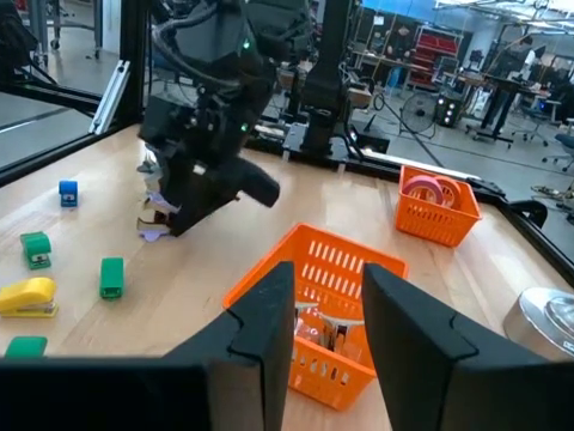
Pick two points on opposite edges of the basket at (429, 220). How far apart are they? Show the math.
Actual span ≈ 10.4 cm
Opposite edges: (400, 197), (478, 220)
Span in pixels = sqrt((478 - 400)^2 + (220 - 197)^2) = 81 px
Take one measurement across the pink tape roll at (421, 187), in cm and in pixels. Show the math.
Actual span ≈ 5.6 cm
Opposite edges: (406, 182), (441, 193)
Span in pixels = sqrt((441 - 406)^2 + (193 - 182)^2) = 37 px
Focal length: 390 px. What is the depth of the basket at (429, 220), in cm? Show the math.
Depth = focal length * actual span / span in pixels = 390 * 10.4 / 81 = 50.1 cm
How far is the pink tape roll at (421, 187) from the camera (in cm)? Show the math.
Depth = focal length * actual span / span in pixels = 390 * 5.6 / 37 = 59.0 cm
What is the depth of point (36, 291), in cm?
27.1
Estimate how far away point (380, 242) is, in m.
0.507
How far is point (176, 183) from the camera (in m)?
0.394
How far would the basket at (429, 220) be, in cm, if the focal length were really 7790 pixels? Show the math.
Depth = focal length * actual span / span in pixels = 7790 * 10.4 / 81 = 1000.2 cm
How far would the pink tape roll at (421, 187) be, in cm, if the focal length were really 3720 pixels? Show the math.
Depth = focal length * actual span / span in pixels = 3720 * 5.6 / 37 = 563.0 cm
